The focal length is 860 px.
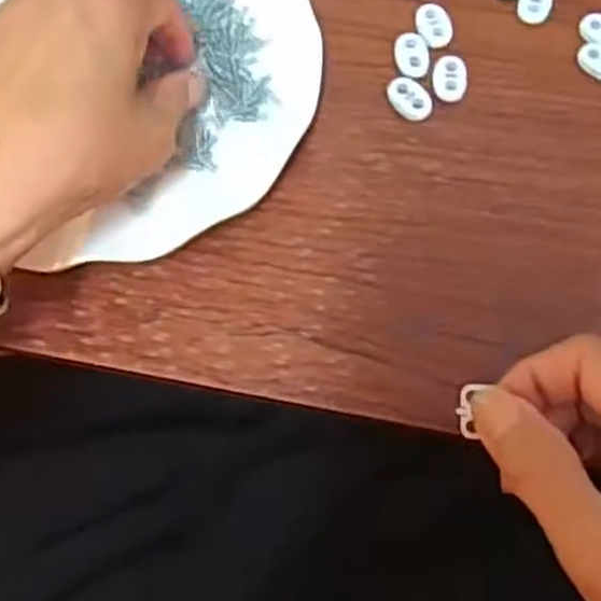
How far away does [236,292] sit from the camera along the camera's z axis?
368 millimetres

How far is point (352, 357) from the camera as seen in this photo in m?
0.355

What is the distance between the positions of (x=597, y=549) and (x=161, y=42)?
9.93 inches

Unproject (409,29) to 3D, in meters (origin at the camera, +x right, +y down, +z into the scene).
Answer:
(0.052, -0.128, 0.393)

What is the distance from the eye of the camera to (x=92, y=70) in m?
0.286

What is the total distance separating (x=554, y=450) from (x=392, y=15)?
0.220 meters

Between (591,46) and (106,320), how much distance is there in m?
0.253

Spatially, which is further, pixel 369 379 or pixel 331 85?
pixel 331 85

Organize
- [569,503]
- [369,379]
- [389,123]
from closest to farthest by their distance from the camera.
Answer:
[569,503]
[369,379]
[389,123]

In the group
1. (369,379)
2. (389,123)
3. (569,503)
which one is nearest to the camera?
(569,503)

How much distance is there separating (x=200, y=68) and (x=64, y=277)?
0.360ft

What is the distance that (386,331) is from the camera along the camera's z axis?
357 mm

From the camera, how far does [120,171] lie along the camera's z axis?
30.6 centimetres

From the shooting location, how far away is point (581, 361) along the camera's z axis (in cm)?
28.5

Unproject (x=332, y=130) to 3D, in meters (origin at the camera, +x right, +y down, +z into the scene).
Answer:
(0.014, -0.077, 0.386)

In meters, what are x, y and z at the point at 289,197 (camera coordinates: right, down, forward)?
(-0.005, -0.046, 0.381)

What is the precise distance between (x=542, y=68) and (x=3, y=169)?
0.249 m

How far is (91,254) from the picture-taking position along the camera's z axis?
34.5 centimetres

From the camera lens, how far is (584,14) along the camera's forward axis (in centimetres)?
39.5

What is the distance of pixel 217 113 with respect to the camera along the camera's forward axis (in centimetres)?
37.6

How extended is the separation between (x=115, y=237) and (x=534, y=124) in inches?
7.63

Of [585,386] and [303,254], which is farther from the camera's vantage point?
[303,254]
